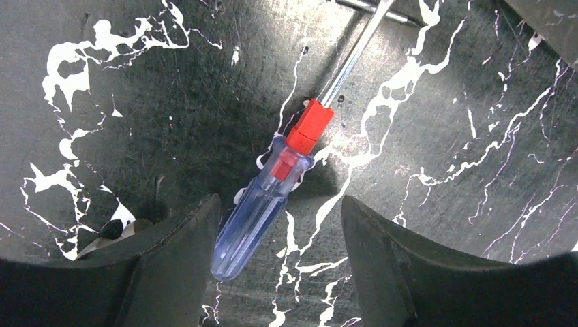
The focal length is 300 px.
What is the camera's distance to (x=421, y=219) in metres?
0.17

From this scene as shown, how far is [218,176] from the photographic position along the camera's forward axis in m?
0.14

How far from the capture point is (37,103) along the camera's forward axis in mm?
119

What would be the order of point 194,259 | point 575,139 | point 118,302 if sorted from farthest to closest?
point 575,139 → point 194,259 → point 118,302

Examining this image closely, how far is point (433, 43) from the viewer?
0.13 m

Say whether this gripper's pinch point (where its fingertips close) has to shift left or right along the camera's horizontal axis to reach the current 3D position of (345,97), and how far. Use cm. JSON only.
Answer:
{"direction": "right", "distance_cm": 3.1}

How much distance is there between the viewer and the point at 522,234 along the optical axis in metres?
0.19

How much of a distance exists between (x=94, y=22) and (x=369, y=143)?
0.421 feet

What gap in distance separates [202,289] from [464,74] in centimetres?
15.4

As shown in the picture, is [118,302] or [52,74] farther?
[52,74]

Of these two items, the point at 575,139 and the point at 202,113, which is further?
the point at 575,139

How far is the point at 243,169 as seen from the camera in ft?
0.47

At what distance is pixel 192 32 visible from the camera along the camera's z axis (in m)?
0.12

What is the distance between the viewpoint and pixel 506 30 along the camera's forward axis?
133 mm

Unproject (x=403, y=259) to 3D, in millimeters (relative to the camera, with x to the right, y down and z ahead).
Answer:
(30, 23, 74)

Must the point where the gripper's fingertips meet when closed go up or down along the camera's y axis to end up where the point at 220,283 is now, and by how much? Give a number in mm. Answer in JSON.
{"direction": "down", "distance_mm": 52}

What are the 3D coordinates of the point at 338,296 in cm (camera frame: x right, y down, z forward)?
(3.6, 8.6, 19.4)

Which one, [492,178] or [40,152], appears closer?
[40,152]

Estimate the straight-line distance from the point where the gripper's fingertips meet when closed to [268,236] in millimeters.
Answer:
27

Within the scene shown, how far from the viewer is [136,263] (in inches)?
2.63

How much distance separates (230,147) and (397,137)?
84 millimetres

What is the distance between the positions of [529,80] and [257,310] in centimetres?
20.0

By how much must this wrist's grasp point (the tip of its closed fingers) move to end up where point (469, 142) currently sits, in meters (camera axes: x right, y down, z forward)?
(0.102, -0.030, 0.007)

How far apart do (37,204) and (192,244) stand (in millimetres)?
90

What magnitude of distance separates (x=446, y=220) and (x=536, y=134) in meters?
0.07

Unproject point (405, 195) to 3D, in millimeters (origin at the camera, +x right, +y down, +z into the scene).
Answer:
(69, 17, 166)

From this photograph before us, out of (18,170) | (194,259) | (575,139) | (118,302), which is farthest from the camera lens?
(575,139)
